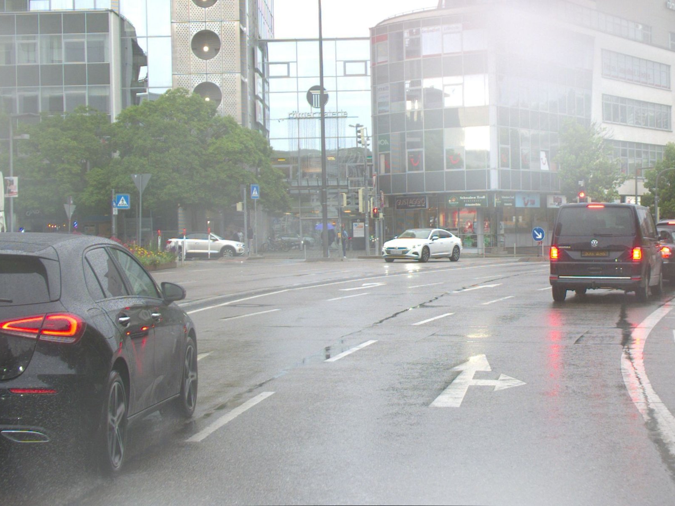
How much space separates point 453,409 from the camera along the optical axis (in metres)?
11.4

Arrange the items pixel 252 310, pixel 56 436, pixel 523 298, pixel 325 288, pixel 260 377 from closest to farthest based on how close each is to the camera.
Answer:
pixel 56 436, pixel 260 377, pixel 252 310, pixel 523 298, pixel 325 288

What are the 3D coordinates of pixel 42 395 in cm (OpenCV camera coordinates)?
(-152, 73, 747)

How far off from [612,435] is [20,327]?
4.30 metres

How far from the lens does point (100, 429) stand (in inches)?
307

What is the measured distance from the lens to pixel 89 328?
7634mm

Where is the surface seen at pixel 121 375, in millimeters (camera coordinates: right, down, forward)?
(-1256, 710, 8437)

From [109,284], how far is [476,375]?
654cm

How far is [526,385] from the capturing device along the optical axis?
1309cm

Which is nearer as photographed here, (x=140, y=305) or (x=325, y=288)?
(x=140, y=305)

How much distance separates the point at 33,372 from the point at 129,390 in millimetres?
498

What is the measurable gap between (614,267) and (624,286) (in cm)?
346

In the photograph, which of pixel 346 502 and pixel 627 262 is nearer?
pixel 346 502

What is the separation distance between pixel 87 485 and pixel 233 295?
66.4ft

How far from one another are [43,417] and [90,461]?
409mm

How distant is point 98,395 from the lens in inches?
299

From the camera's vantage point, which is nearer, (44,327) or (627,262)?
(44,327)

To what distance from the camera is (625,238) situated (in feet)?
90.1

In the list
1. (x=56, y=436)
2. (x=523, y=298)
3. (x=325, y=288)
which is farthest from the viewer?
(x=325, y=288)

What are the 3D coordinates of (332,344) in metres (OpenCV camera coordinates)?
(-0.06, 1.10, 17.55)

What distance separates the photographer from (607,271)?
27561mm

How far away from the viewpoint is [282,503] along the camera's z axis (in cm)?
762

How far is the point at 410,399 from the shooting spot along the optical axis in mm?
11865
